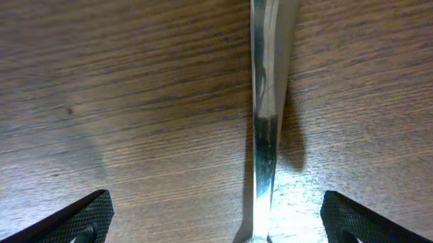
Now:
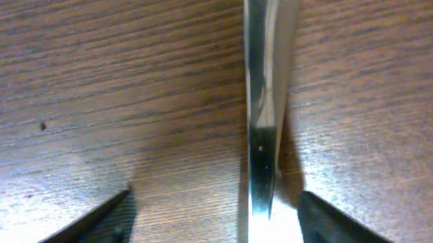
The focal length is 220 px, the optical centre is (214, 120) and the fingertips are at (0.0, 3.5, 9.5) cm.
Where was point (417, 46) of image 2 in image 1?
[401, 38]
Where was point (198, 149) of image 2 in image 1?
[208, 131]
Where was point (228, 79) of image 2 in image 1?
[236, 68]
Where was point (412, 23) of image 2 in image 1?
[397, 18]
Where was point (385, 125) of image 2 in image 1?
[374, 109]
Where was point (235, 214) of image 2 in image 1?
[240, 190]
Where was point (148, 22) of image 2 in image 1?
[165, 17]
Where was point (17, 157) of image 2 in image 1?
[46, 139]
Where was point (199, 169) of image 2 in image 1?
[209, 149]
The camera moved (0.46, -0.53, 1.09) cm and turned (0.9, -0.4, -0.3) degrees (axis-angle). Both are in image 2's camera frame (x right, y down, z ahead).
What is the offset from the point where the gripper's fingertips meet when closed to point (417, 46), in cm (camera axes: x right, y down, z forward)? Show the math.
Same point in image 1: (401, 38)
Lens distortion: small
Corrected for the turn = (401, 38) rotated by (-0.9, 0.4, 0.3) degrees = (403, 42)
Disparity in x = 403 − 417 = -14 px
Pixels from centre = 403 − 214 = 189 px
Depth = (focal length × move right − pixels from centre × move ahead) ÷ disparity = (220 × 0.46 − 189 × 1.09) ÷ (-14) = (101.2 − 206.01) ÷ (-14) = -104.81 ÷ (-14) = 7.5 cm
Right of the camera = (x − centre x) × depth ÷ focal length = (417 − 214) × 7.5 ÷ 220 = 6.9 cm
Down from the camera = (y − centre y) × depth ÷ focal length = (46 − 120) × 7.5 ÷ 220 = -2.5 cm
From the fingertips = (right, down, depth) − fingertips = (6.9, -2.5, 7.5) − (0.0, 3.5, 9.5) = (6.9, -6.0, -2.0) cm
Would closing now pinch that exact spot? no
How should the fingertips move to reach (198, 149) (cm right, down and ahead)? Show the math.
Same point in image 1: (208, 131)
Lens distortion: small
Corrected for the turn = (208, 131) rotated by (-0.9, 0.4, 0.3) degrees = (209, 134)
Disparity in y = 134 − 149 = -15 px
Pixels from centre = 134 − 120 = 14 px
Depth = (focal length × move down − pixels from centre × move ahead) ÷ disparity = (220 × (-0.53) − 14 × 1.09) ÷ (-15) = (-116.6 − 15.26) ÷ (-15) = -131.86 ÷ (-15) = 8.8 cm
Right of the camera = (x − centre x) × depth ÷ focal length = (198 − 214) × 8.8 ÷ 220 = -0.6 cm
Down from the camera = (y − centre y) × depth ÷ focal length = (149 − 120) × 8.8 ÷ 220 = 1.2 cm
From the fingertips = (right, down, depth) − fingertips = (-0.6, 1.2, 8.8) − (0.0, 3.5, 9.5) = (-0.6, -2.3, -0.7) cm
Would closing now pinch that exact spot? no
